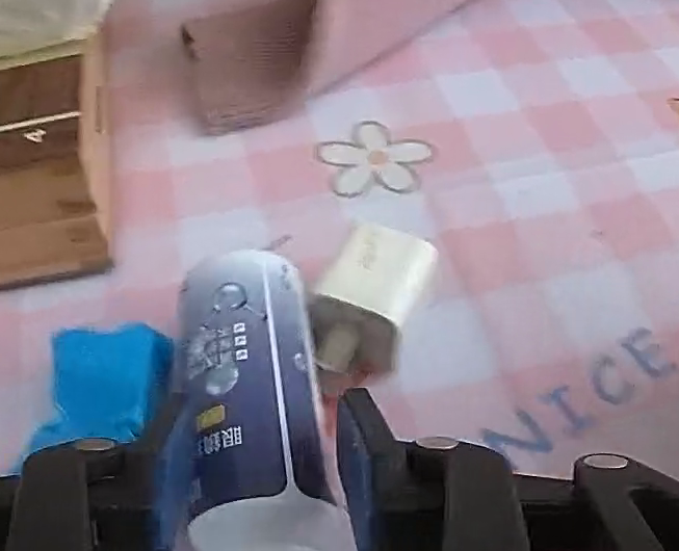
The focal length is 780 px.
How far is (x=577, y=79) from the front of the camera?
29.6cm

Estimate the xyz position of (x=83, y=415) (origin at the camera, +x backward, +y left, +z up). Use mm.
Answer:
(-181, 62, -35)

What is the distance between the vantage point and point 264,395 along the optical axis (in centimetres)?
14.0

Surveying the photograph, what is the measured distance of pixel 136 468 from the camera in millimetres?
102

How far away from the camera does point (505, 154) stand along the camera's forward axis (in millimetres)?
268

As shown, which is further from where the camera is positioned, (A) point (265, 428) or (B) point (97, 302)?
(B) point (97, 302)

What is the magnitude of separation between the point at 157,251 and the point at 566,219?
133 millimetres

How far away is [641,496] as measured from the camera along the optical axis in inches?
3.43

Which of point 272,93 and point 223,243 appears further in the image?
point 272,93

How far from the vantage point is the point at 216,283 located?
0.162m

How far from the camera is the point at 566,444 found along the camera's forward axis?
19.7 centimetres

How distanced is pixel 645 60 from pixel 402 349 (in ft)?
0.599

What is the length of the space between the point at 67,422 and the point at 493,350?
0.382 feet

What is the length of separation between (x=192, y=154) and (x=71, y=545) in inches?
8.15

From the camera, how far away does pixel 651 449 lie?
0.195 metres

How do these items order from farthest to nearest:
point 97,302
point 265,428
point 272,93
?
point 272,93 > point 97,302 > point 265,428

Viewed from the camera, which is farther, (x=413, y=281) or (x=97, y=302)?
(x=97, y=302)

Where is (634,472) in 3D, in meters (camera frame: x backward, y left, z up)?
(-0.092, -0.038, -0.025)

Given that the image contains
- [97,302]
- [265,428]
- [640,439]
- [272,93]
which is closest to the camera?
[265,428]

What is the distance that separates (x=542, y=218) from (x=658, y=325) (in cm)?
5.3

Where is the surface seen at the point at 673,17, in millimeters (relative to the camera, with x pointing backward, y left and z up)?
(-329, -160, 119)

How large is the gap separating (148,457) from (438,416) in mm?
112

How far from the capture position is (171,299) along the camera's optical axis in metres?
0.227
